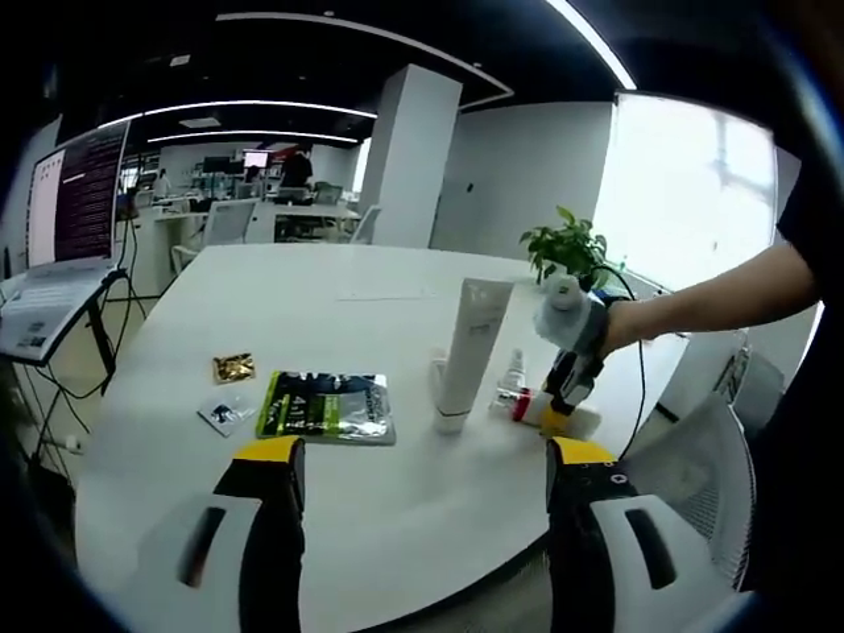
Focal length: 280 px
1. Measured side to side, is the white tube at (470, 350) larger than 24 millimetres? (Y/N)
Y
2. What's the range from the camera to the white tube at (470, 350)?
27.0 centimetres
